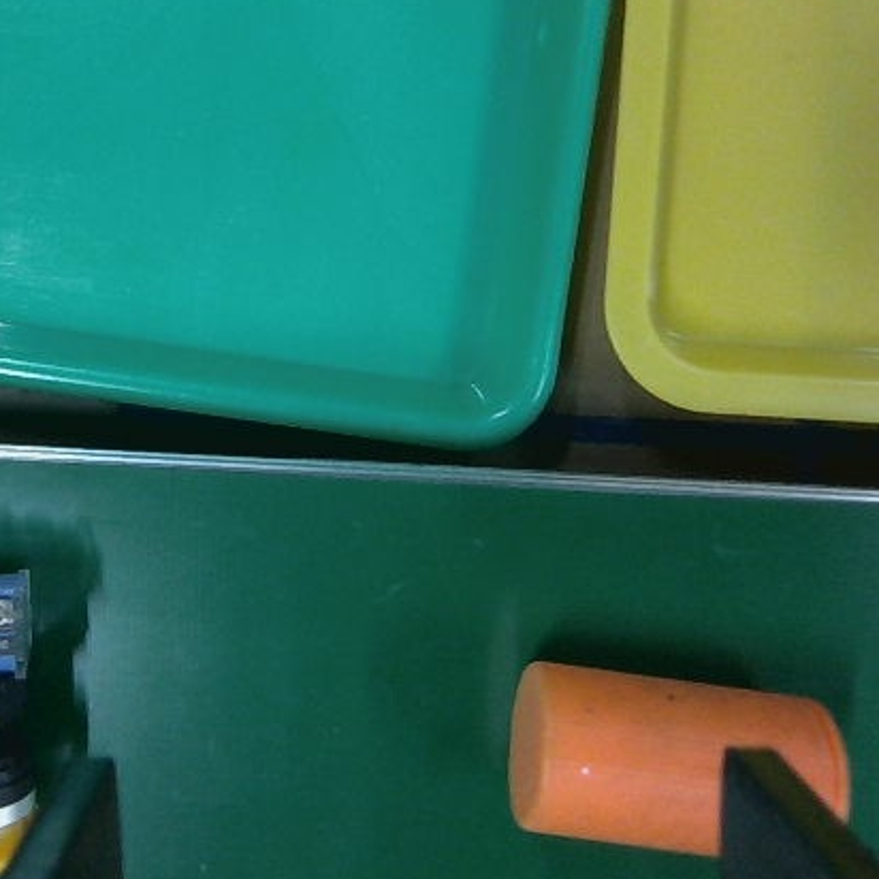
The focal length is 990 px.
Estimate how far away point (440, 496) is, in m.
0.29
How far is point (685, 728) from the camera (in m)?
0.27
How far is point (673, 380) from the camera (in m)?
0.32
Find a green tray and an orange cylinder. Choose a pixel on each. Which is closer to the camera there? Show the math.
Green tray: pixel (233, 161), depth: about 34.7 cm
Orange cylinder: pixel (617, 752), depth: about 26.1 cm
Depths: 26.1 < 34.7
Closer to the camera: orange cylinder
